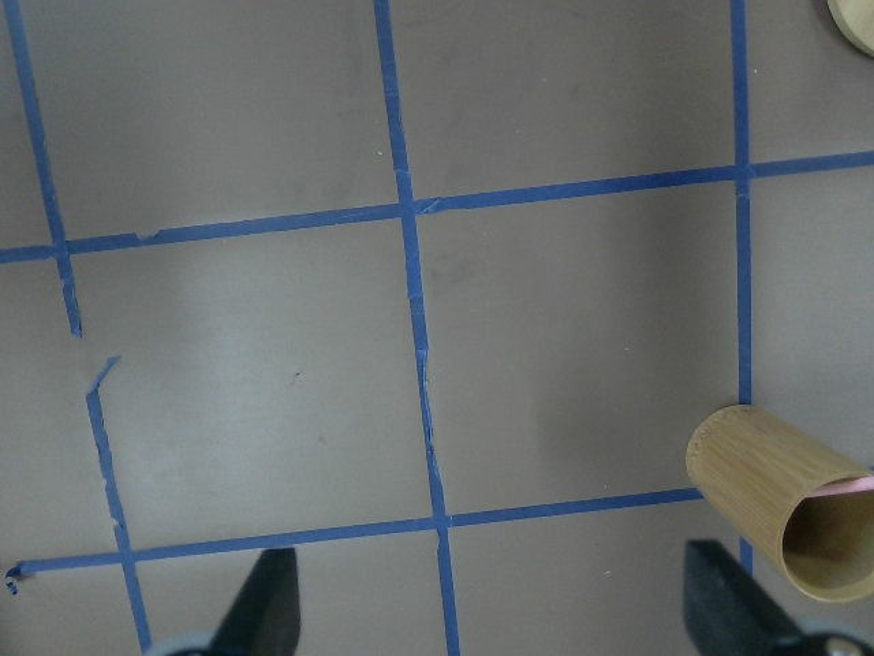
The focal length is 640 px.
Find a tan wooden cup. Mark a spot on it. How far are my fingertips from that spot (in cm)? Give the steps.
Where the fingertips would meet: at (486, 556), depth ≈ 16.0 cm
Tan wooden cup: at (754, 465), depth ≈ 40.3 cm
Forward = object depth - fingertip depth = 40.3 - 16.0 = 24.3 cm
Right of the fingertips ≈ 18.8 cm
Down from the fingertips ≈ 3.0 cm
Distance = sqrt(forward^2 + right^2 + down^2) = sqrt(24.3^2 + 18.8^2 + 3.0^2) = 30.9 cm
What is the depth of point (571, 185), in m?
0.446
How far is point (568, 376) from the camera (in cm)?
47.3
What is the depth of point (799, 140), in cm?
44.4
